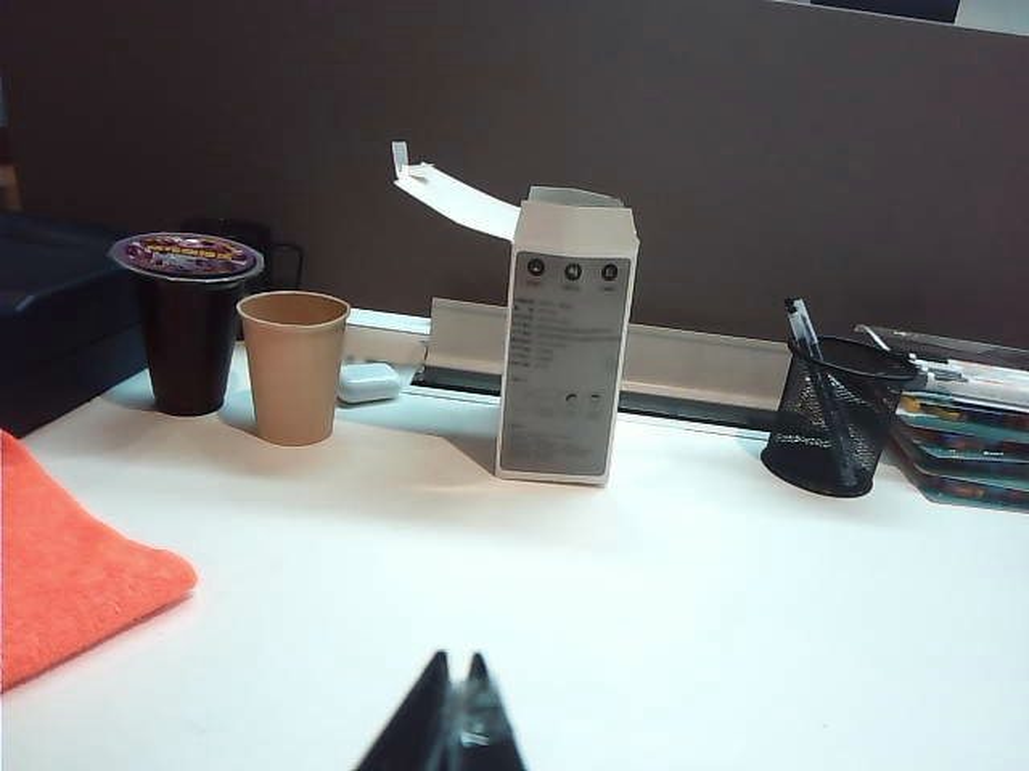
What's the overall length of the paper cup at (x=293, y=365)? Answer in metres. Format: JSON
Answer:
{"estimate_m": 0.11}
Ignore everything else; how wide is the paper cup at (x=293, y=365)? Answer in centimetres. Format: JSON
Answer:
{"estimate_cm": 6}
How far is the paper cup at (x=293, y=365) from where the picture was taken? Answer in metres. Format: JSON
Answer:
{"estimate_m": 0.49}
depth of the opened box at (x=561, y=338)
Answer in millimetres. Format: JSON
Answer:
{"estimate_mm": 466}
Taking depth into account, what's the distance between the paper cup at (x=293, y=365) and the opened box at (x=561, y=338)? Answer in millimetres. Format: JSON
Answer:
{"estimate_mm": 180}
